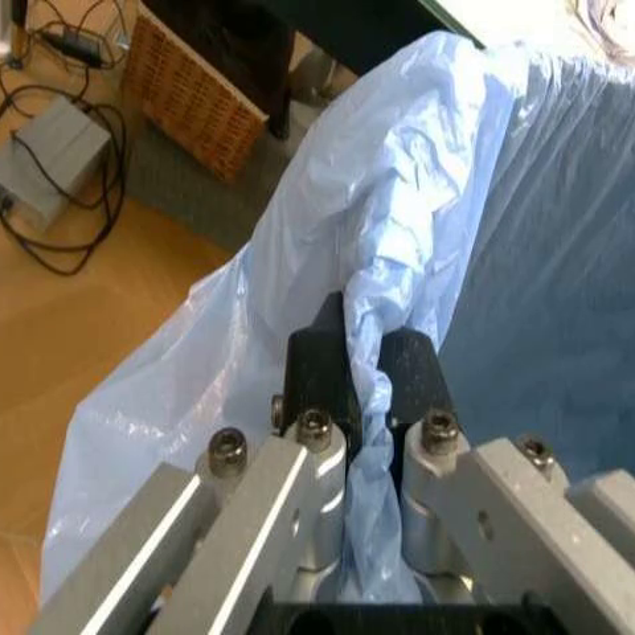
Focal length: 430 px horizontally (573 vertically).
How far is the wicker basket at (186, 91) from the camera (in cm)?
90.4
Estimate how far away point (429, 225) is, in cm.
10.7
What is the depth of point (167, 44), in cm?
82.5
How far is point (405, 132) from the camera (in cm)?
10.3
